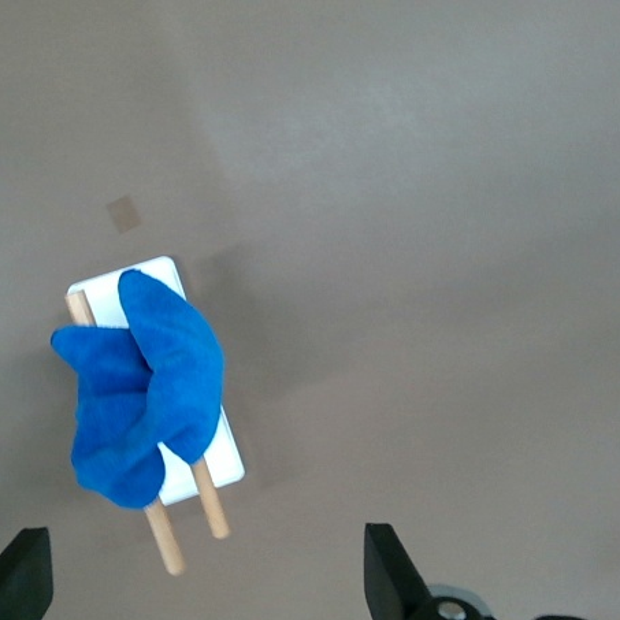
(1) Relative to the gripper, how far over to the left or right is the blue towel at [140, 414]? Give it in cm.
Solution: 6 centimeters to the left, more or less.
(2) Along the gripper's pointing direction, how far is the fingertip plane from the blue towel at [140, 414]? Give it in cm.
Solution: It's 21 centimeters.
